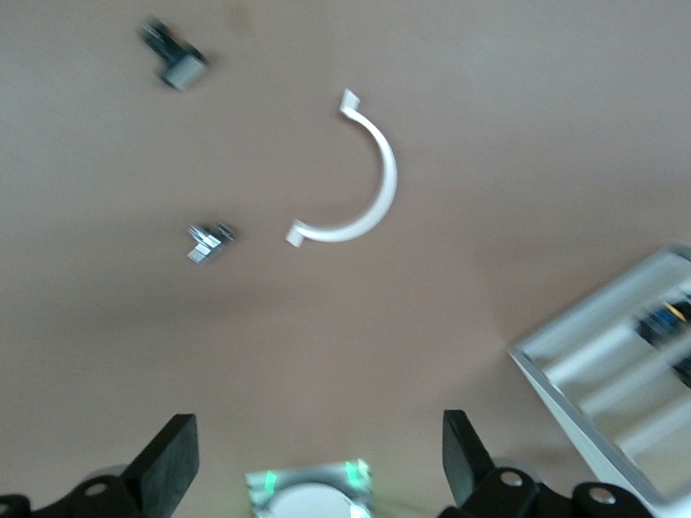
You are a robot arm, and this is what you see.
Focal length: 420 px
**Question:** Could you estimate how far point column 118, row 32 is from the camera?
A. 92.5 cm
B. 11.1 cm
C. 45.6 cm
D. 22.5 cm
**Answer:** C

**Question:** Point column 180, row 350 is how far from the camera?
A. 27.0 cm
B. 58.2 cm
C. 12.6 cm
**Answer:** B

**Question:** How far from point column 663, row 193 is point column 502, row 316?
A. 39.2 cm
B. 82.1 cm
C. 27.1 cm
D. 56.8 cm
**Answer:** C

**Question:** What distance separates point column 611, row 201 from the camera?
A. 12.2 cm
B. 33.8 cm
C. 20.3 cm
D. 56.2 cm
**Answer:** D

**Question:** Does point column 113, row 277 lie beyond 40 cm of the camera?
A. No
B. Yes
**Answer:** B

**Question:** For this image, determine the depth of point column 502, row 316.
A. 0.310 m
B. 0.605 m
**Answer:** B

